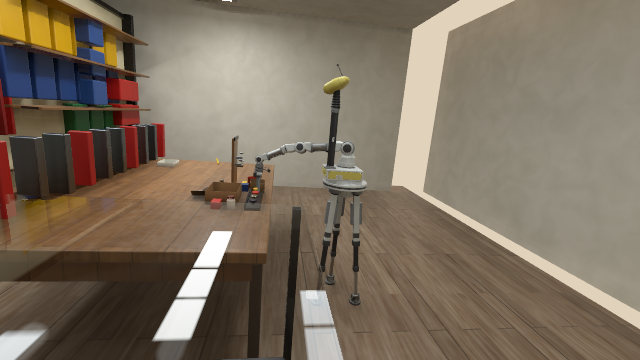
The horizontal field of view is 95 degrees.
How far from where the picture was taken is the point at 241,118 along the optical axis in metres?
5.555

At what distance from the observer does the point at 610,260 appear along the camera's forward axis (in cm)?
283.6

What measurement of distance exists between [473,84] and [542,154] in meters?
1.882

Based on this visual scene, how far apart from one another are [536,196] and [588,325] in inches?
67.69

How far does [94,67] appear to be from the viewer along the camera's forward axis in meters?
3.616

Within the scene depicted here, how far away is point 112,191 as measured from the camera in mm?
2194

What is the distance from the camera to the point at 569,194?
3.263 m

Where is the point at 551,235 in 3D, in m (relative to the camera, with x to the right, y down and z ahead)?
(2.697, 0.647, 3.449)

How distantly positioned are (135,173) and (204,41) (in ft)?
11.091

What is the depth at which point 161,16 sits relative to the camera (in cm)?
501.4

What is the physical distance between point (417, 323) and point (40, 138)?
2.646 metres

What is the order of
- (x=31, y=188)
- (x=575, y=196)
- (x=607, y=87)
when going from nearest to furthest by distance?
(x=31, y=188)
(x=607, y=87)
(x=575, y=196)

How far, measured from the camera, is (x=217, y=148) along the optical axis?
5.618m

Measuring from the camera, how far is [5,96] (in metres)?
2.667

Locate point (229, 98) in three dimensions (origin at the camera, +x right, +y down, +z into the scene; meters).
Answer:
(-1.665, -1.500, 5.448)

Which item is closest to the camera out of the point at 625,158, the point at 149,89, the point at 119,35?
the point at 625,158

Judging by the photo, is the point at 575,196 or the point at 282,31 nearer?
the point at 575,196

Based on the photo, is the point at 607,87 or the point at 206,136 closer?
the point at 607,87

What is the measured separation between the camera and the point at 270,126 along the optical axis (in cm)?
565.8

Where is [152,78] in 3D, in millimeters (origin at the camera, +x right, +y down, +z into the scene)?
(-2945, -1785, 5205)

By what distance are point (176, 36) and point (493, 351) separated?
6016 millimetres

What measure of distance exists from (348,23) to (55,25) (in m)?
4.226

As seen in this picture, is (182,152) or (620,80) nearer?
(620,80)
